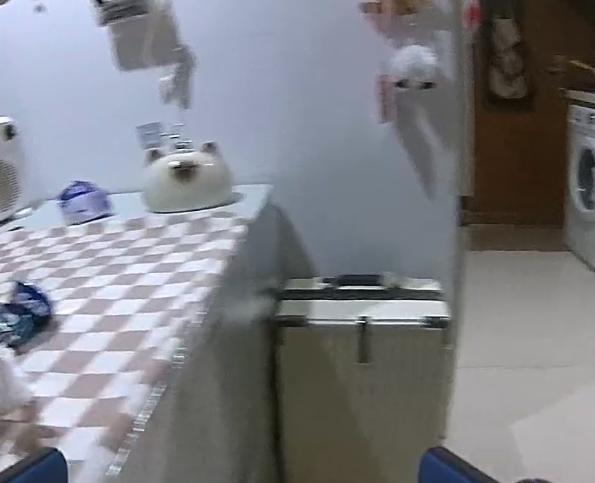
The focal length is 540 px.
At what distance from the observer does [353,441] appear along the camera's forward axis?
1.105m

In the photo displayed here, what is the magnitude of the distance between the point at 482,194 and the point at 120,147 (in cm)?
255.2

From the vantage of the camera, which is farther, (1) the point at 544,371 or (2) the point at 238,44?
(1) the point at 544,371

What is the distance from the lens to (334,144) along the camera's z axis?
1156 mm

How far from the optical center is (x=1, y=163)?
3.392ft

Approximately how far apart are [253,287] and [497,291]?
1871 millimetres

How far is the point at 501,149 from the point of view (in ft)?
10.255

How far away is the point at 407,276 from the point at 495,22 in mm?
2374

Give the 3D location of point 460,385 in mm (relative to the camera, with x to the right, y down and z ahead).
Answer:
(550, 465, 1712)

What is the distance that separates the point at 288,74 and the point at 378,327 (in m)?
0.554

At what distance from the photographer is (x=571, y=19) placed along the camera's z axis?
111.82 inches

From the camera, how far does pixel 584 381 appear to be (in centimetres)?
167.9

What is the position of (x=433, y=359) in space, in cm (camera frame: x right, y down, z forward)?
(26.9, 22.4, 102.5)

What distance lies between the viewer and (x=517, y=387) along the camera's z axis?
1.675m

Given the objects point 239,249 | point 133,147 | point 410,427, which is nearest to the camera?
point 239,249

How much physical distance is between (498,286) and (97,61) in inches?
80.76

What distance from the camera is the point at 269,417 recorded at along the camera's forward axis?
103.8cm

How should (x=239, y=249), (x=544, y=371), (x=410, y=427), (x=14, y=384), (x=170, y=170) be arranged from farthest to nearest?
(x=544, y=371) > (x=410, y=427) > (x=170, y=170) > (x=239, y=249) > (x=14, y=384)

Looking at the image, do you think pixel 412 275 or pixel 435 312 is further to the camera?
pixel 412 275

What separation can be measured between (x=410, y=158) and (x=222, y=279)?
62.9 cm

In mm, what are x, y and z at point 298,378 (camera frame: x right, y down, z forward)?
(5, 274, 1070)

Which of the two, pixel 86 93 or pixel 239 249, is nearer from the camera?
pixel 239 249

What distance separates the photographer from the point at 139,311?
0.575 metres
